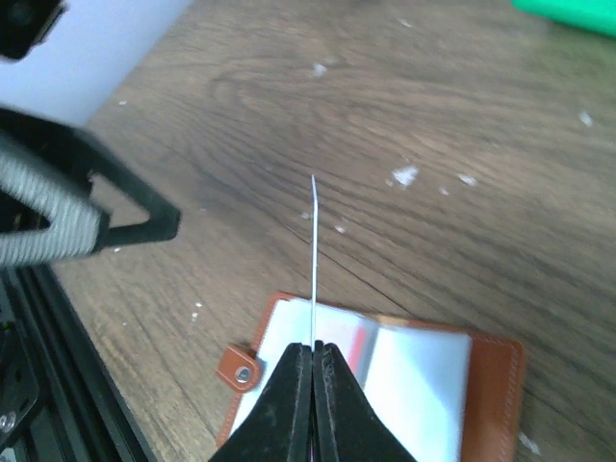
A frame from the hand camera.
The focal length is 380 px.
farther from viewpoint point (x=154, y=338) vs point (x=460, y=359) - point (x=154, y=338)
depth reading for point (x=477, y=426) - 16.8 centimeters
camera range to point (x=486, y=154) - 24.4 centimeters
